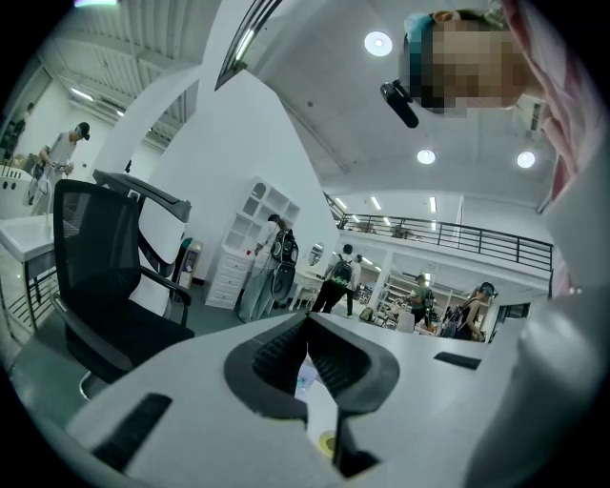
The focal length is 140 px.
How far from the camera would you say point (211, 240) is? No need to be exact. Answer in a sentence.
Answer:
Looking through the camera, point (211, 240) is about 1.9 m away.
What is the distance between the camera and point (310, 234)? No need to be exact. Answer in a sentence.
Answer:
From where the picture was taken, point (310, 234) is about 3.0 m away.
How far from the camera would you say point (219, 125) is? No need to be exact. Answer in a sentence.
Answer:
Point (219, 125) has a depth from the camera of 1.6 m.
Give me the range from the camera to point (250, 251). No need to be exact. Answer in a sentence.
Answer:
The range from the camera to point (250, 251) is 2.1 m.
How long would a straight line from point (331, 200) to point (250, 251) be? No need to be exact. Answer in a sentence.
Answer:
The distance separating point (331, 200) and point (250, 251) is roughly 4.7 m.
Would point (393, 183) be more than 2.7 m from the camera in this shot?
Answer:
yes
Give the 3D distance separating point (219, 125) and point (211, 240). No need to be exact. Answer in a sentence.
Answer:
The distance separating point (219, 125) and point (211, 240) is roughly 1.7 m.
